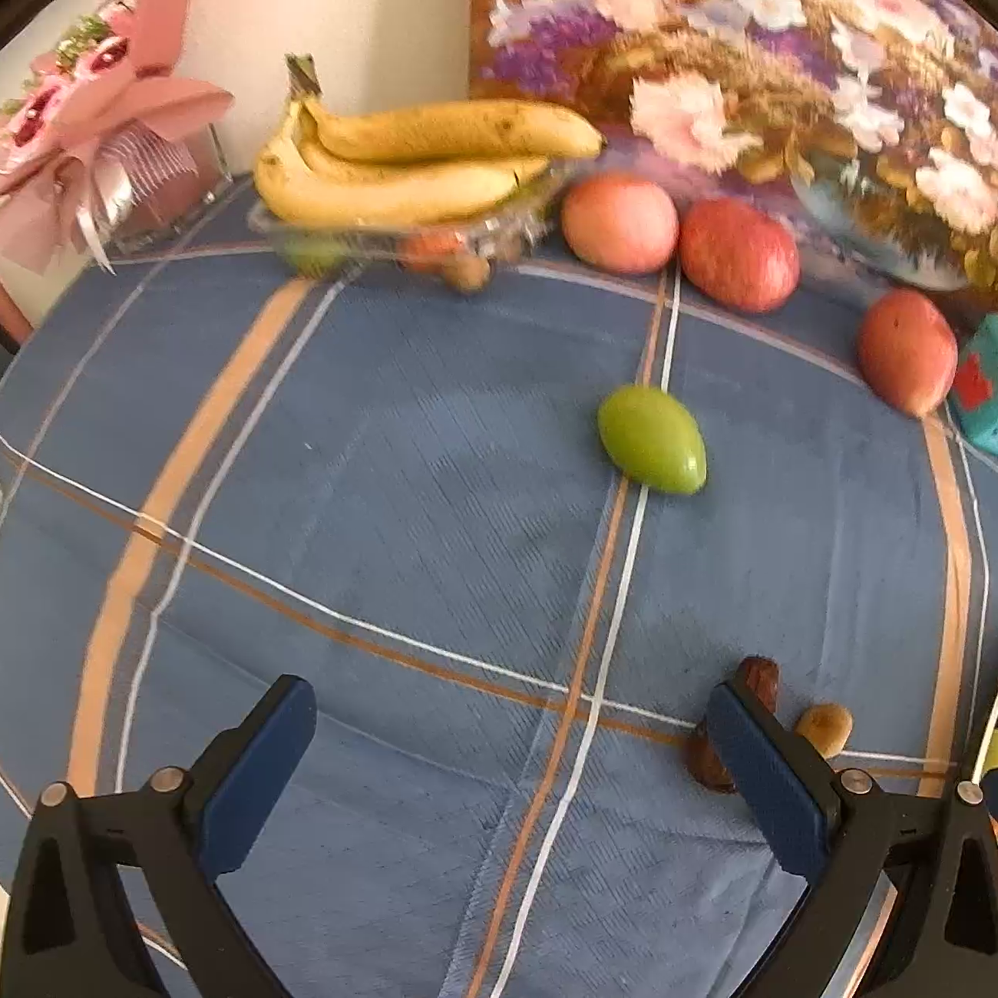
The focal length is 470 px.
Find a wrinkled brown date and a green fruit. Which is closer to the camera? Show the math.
Wrinkled brown date: at (761, 673), depth ≈ 15.9 cm
Green fruit: at (654, 441), depth ≈ 18.3 cm
Compare the depths: 15.9 < 18.3
Answer: wrinkled brown date
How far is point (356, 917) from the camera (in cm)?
13.9
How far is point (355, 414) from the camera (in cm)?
21.9
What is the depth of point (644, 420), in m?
0.183
